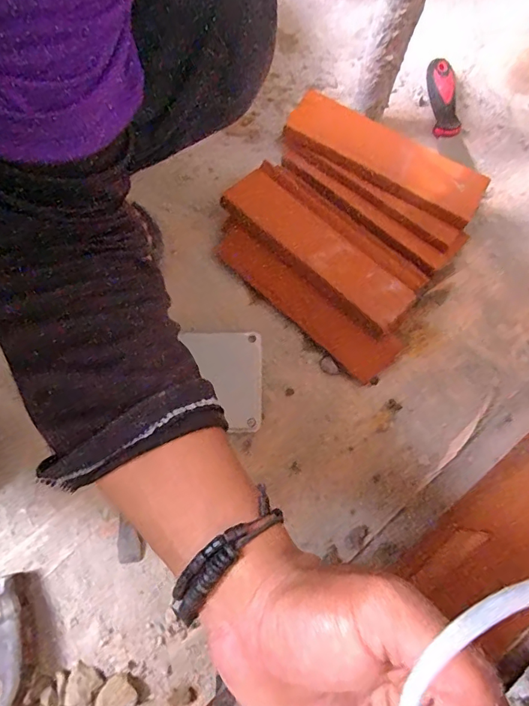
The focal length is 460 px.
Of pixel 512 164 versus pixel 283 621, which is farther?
pixel 512 164

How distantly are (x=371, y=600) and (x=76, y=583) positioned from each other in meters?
0.394

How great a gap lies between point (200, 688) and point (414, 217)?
526 mm

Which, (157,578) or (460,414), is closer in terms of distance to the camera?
(157,578)

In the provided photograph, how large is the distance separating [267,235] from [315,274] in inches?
2.75

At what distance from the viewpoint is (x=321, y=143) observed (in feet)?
1.741

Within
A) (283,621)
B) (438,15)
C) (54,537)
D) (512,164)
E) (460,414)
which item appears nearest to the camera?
(283,621)

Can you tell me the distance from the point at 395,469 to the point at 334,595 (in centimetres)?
34.0

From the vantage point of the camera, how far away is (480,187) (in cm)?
49.7

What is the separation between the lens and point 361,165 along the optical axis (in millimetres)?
522

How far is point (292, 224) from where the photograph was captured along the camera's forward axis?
19.78 inches

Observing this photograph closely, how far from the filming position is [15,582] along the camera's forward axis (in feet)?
1.399

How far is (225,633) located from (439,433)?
374 millimetres

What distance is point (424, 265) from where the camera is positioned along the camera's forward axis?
0.520 metres

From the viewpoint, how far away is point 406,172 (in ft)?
1.671

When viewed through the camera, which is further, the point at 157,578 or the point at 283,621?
the point at 157,578

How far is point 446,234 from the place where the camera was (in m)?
0.509

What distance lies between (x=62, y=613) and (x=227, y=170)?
534mm

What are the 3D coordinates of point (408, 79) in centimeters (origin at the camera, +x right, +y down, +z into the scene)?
(20.1, -38.1, 63.5)

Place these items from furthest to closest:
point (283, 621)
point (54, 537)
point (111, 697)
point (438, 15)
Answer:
point (438, 15)
point (54, 537)
point (111, 697)
point (283, 621)

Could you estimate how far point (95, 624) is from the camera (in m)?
0.439

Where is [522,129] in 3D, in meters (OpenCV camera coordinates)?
(0.351, -0.305, 0.621)

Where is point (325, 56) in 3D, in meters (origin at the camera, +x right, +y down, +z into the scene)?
(0.087, -0.419, 0.642)
